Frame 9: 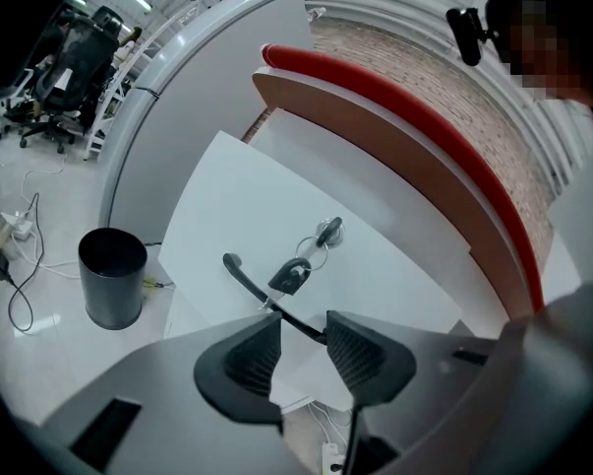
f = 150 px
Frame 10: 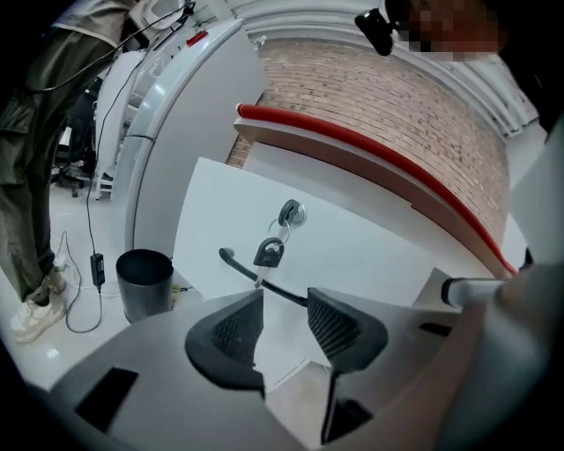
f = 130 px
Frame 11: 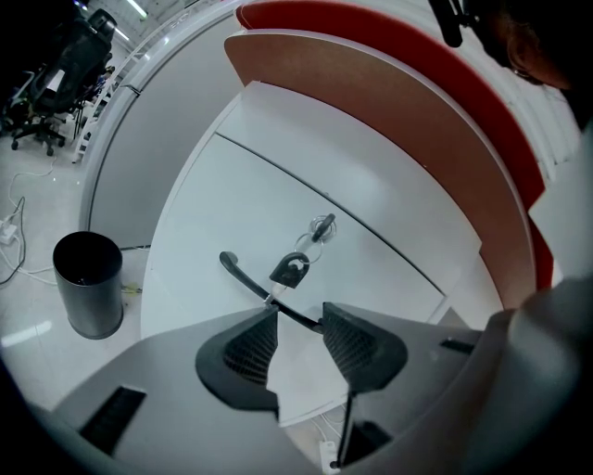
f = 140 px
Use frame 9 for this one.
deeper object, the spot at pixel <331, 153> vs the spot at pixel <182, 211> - the spot at pixel <331, 153>
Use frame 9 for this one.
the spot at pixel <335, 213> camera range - 0.107m
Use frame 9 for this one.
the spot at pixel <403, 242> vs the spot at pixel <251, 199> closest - the spot at pixel <251, 199>
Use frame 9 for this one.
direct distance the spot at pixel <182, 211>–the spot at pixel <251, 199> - 0.081m
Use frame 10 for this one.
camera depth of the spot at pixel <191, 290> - 0.631m
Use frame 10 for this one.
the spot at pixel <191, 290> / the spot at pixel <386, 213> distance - 0.914m
